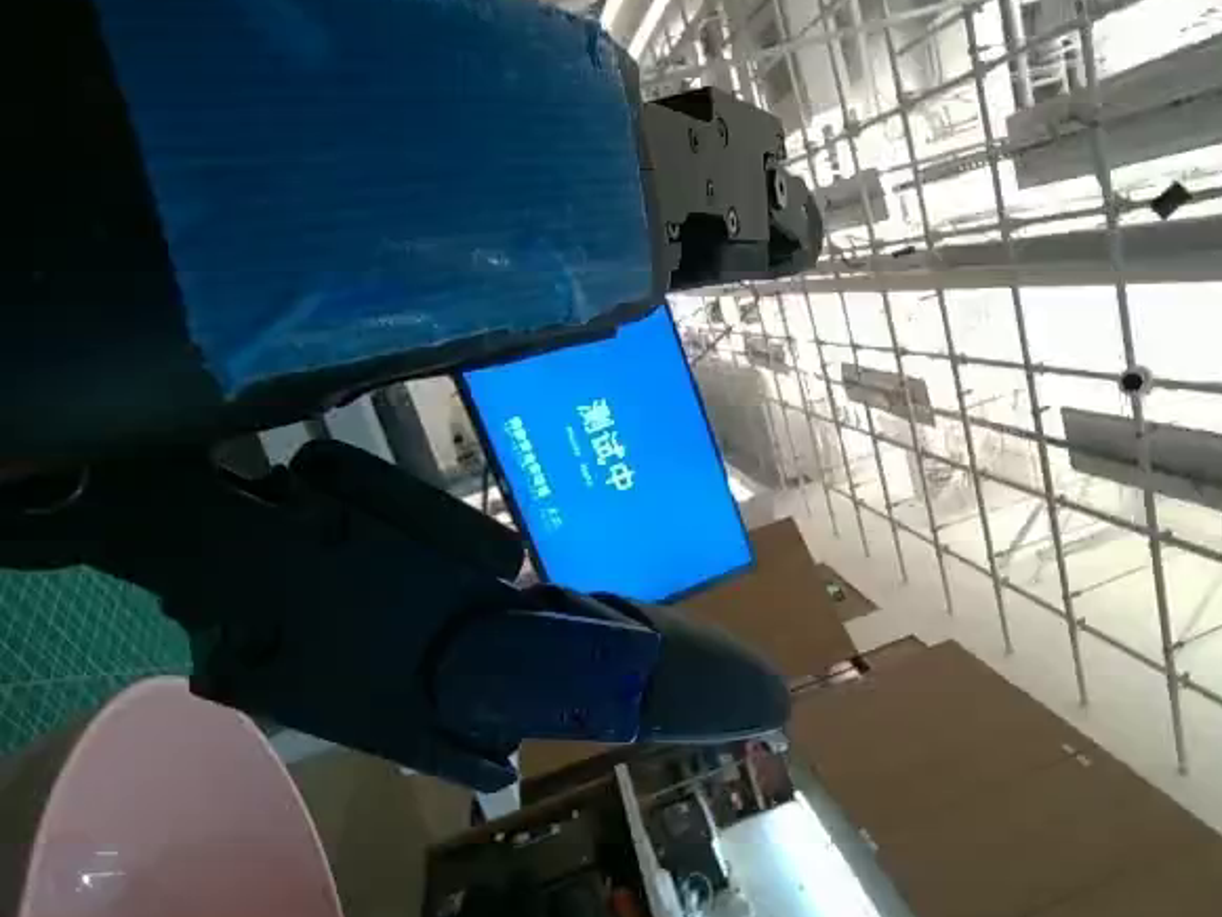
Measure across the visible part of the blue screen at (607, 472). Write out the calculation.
True size ≈ 32.1 cm
Endpoints: (513, 505), (714, 435)
Apparent size = √((714 − 513)² + (505 − 435)²) = 213 px
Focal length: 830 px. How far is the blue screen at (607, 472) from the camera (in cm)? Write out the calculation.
Depth = focal length × true size ÷ apparent size = 830 × 32.1 ÷ 213 = 125.1 cm
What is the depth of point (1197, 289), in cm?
296.5
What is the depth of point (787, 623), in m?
3.675
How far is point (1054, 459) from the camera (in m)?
4.029
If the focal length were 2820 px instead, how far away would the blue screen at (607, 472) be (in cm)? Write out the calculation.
Depth = focal length × true size ÷ apparent size = 2820 × 32.1 ÷ 213 = 425.0 cm
